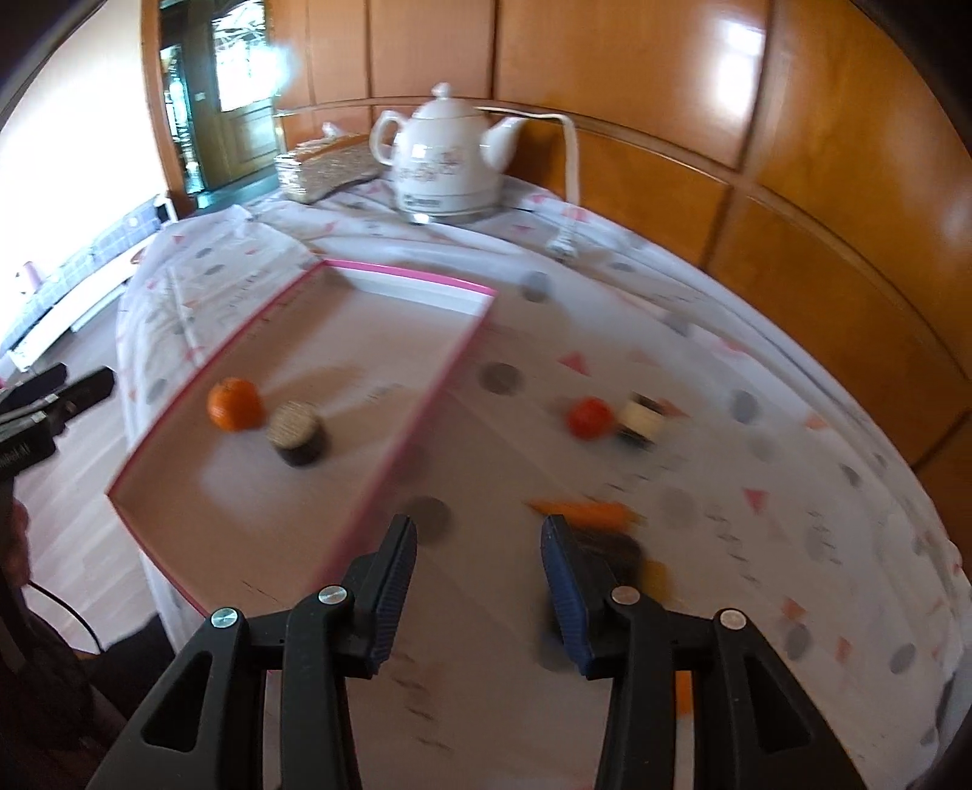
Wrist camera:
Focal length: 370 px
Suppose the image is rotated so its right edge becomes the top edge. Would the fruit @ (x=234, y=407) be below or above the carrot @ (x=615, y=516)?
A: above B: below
B
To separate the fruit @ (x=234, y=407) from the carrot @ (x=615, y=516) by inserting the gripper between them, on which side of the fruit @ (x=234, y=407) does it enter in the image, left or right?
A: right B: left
A
